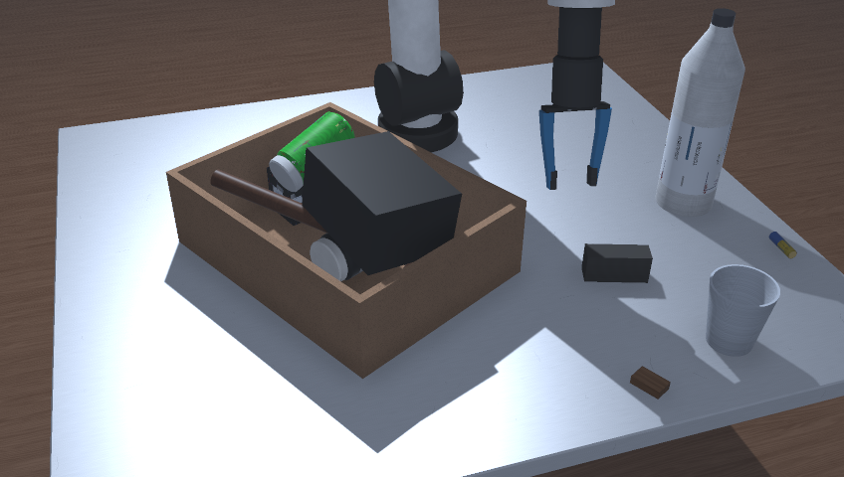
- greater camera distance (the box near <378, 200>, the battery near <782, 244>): battery
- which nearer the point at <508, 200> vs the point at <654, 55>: point at <508, 200>
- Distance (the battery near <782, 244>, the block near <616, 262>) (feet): 0.9
